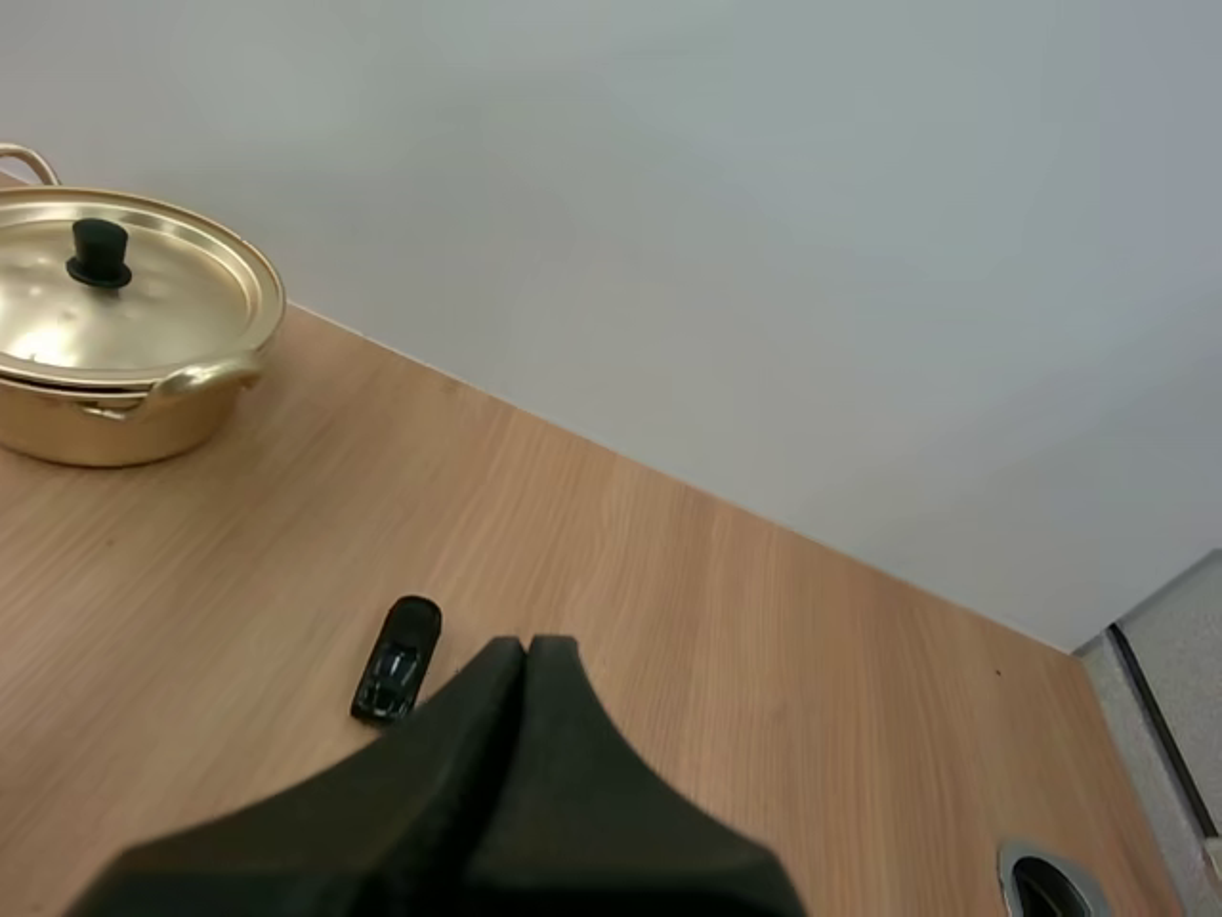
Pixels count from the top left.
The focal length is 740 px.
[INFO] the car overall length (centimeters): 6.5
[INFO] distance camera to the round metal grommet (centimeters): 42.4
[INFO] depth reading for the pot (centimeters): 34.3
